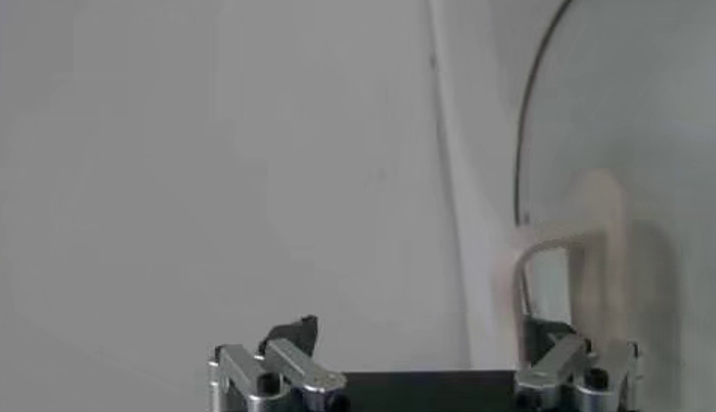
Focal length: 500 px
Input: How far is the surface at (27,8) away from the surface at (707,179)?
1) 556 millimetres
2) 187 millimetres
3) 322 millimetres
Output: 1
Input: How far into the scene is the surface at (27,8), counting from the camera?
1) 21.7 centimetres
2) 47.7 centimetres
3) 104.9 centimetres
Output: 2
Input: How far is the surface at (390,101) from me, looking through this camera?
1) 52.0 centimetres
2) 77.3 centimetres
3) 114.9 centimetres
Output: 1
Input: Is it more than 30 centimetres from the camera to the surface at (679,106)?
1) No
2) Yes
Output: 1
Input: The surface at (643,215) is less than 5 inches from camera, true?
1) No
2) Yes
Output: 1
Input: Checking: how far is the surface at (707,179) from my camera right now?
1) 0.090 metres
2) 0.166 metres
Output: 2
